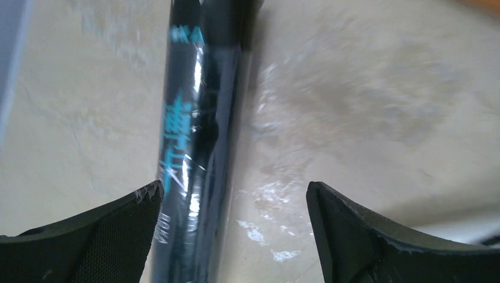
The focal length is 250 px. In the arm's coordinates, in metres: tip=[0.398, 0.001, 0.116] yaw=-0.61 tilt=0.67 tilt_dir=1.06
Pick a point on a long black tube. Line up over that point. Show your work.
Long black tube: pixel (210, 23)
Going straight down, the gripper lands at: (253, 152)
Offset right in the image ≈ -0.024 m
Offset up in the image ≈ 0.100 m
Image right, in the arm's axes = (cos(yaw), sin(yaw)) = (cos(-0.61), sin(-0.61)) = (0.820, -0.573)
Image up, in the arm's axes = (-sin(yaw), cos(yaw)) = (0.573, 0.820)
Move = offset right × image right + offset up × image up = -0.024 × (0.820, -0.573) + 0.100 × (0.573, 0.820) = (0.038, 0.096) m
Goal = tip + move = (0.398, 0.001) + (0.038, 0.096) = (0.436, 0.097) m
Distance to move = √(0.038² + 0.096²) = 0.103 m
Lined up before moving (within 0.02 m)? 0.103 ≥ 0.02, so no
